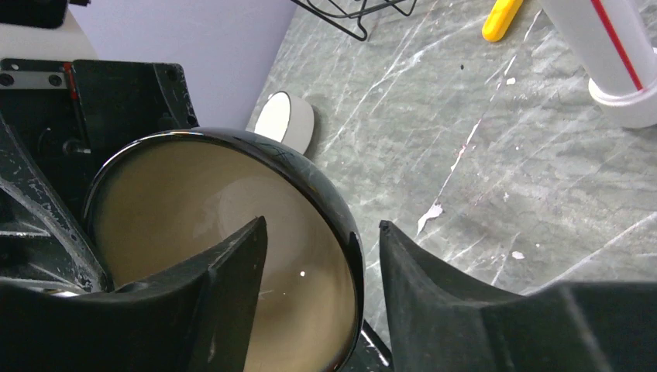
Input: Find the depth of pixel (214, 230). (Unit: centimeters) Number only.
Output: 16
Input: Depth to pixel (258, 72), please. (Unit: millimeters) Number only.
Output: 735
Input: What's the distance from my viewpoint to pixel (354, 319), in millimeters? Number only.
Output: 131
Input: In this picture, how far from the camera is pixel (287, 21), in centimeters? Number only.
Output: 72
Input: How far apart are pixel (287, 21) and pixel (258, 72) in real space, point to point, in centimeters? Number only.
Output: 13
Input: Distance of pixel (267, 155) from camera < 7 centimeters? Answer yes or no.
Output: no
